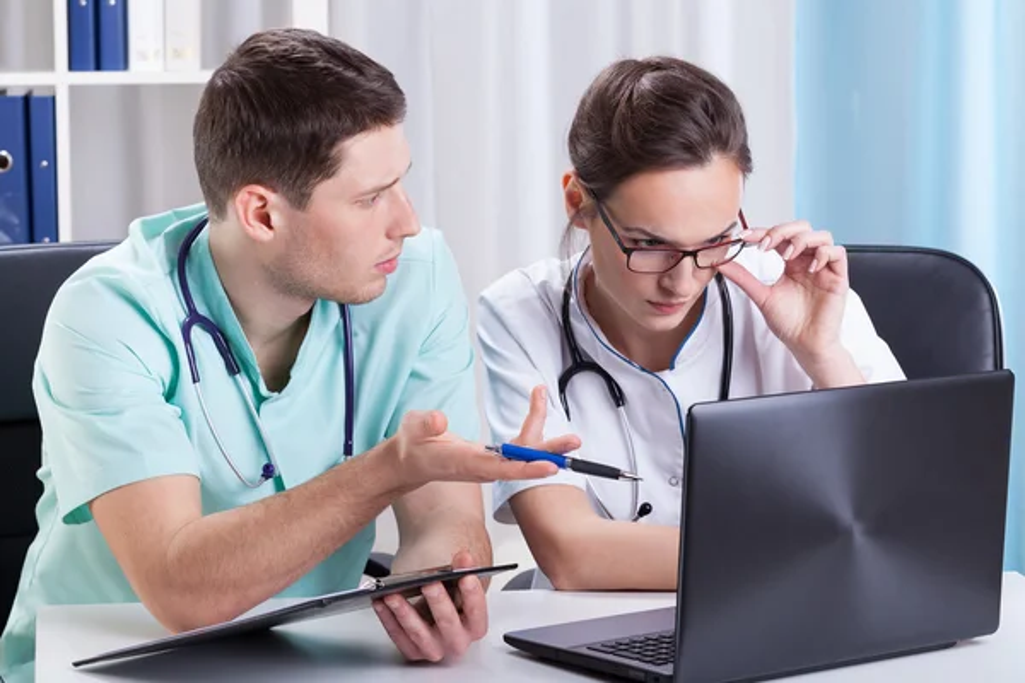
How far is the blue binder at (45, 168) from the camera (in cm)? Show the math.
Edges: (42, 94), (45, 243)
Actual span ≈ 26.0 cm
Span in pixels = √((45 - 42)² + (243 - 94)²) = 149 px
Focal length ≈ 2650 px
Distance = focal length · actual span / span in pixels = 2650 · 26.0 / 149 = 462.4 cm
